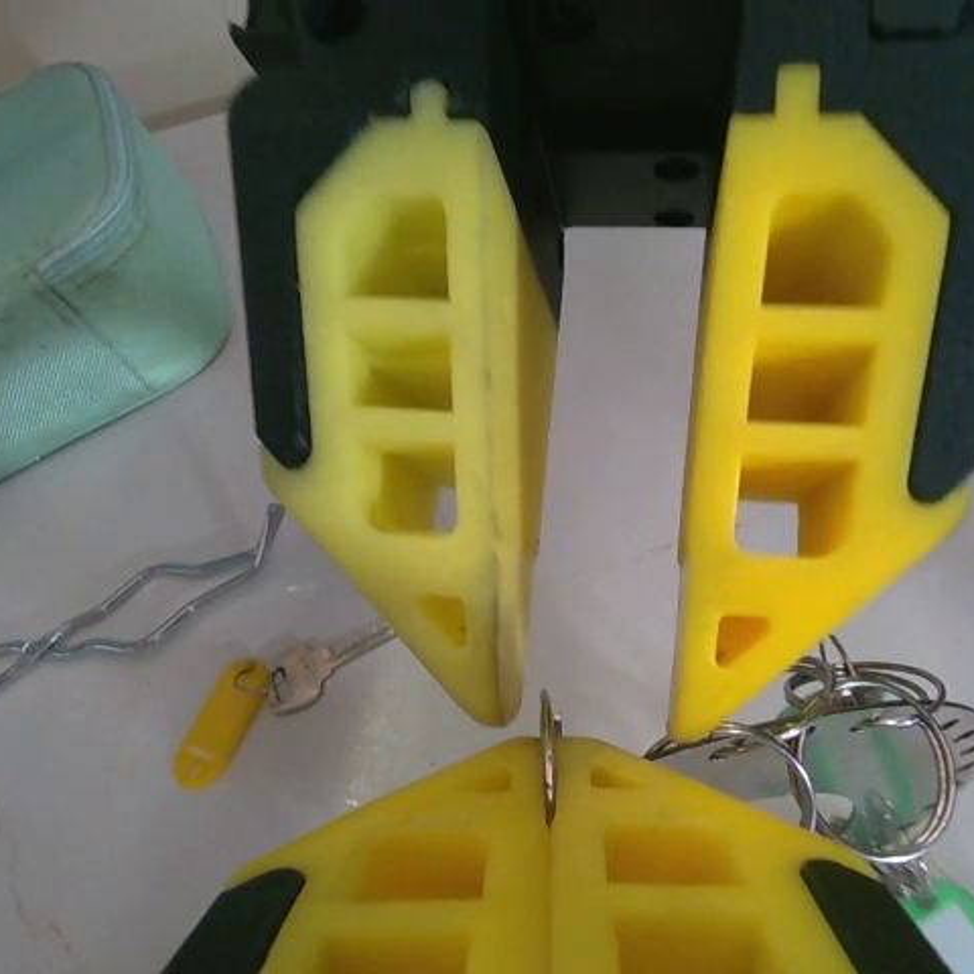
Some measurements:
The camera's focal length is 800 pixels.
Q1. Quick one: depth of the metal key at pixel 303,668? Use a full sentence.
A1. The camera is 29.3 centimetres from the metal key at pixel 303,668.

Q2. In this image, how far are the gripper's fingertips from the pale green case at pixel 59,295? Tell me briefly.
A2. Approximately 36.6 centimetres.

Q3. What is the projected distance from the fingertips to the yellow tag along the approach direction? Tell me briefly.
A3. That'd be 15.6 centimetres.

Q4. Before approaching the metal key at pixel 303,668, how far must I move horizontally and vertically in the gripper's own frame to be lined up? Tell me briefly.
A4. Shift 9.0 centimetres left and 11.6 centimetres down.

